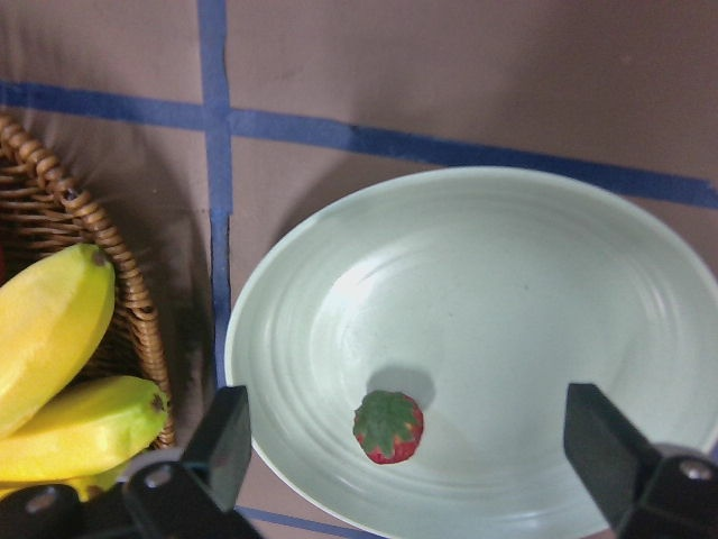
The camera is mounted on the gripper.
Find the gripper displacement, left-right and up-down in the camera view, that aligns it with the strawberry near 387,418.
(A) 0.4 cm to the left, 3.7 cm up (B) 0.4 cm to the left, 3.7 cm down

(B)

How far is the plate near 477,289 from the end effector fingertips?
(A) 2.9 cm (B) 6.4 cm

(B)

